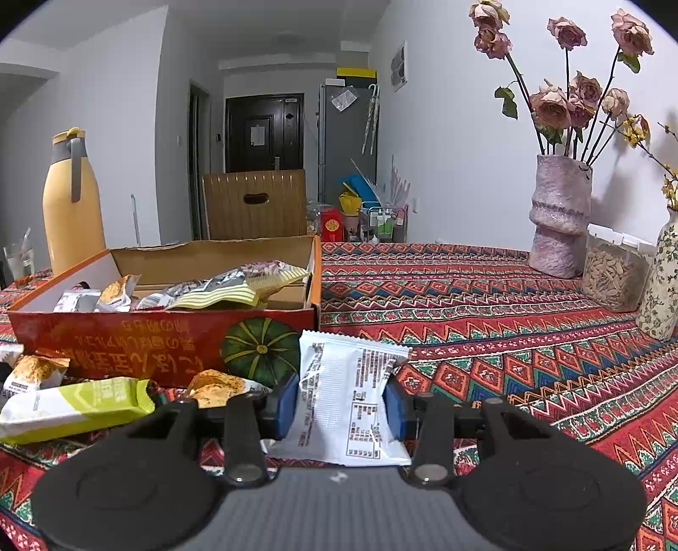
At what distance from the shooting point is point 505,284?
18.08 inches

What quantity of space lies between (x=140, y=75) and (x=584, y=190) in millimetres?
3157

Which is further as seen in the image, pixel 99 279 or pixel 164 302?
pixel 99 279

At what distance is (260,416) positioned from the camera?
9.2cm

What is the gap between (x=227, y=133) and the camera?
13.218 feet

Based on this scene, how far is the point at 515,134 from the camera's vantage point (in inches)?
30.50

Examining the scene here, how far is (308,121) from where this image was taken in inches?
161.55

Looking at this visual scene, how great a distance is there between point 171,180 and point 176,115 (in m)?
0.713

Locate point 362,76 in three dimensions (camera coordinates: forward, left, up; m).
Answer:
(2.510, -0.216, 2.270)

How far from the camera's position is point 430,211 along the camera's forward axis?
157.1cm

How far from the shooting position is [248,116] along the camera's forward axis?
3.963 meters

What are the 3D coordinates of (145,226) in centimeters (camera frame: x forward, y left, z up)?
(237.9, 174.0, 71.1)

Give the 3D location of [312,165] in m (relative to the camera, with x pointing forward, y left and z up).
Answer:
(4.400, 0.415, 2.105)

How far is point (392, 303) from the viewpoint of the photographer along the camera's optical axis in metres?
0.383

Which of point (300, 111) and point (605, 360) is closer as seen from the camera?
point (605, 360)

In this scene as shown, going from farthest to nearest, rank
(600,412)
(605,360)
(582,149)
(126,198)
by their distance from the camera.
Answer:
(126,198), (582,149), (605,360), (600,412)

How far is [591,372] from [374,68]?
11.191ft

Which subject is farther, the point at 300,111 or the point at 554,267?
the point at 300,111

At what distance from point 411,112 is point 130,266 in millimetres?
1922

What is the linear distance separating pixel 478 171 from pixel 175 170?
2.827 m

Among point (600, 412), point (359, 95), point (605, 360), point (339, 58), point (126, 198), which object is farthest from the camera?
point (339, 58)

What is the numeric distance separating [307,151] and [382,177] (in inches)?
88.46

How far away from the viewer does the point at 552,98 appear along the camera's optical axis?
12.12 inches
